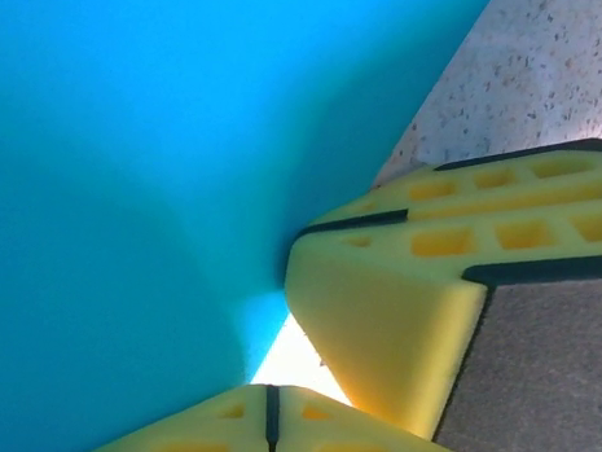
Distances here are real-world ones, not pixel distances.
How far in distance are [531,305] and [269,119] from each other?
0.164ft

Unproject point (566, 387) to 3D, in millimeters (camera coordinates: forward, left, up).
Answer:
(69, -35, -21)

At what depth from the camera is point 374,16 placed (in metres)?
0.099

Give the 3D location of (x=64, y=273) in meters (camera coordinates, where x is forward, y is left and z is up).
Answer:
(0.069, 0.034, -0.007)

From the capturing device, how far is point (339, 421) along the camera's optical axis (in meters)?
0.075

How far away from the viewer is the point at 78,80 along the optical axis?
0.063 m

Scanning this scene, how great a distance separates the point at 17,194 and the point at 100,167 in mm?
11

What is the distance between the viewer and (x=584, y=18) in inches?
6.20

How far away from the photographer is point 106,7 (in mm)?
63

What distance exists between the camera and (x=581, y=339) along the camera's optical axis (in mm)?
66

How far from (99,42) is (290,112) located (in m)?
0.036

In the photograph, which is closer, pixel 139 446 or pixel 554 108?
pixel 139 446

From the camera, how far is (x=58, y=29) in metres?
0.060

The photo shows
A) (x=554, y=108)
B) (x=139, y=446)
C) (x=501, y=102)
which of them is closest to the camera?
(x=139, y=446)

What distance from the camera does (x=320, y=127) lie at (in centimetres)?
9.7

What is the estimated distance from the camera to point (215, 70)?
0.077 metres

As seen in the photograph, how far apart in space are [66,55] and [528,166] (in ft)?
0.287

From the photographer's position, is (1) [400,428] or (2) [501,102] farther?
(2) [501,102]

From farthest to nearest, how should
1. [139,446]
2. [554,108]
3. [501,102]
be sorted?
[554,108] → [501,102] → [139,446]

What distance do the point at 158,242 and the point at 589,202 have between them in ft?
0.222

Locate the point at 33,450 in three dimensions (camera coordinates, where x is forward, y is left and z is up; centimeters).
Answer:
(7.1, 3.9, -3.3)

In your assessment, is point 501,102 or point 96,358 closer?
point 96,358

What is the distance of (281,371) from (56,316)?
0.182 ft
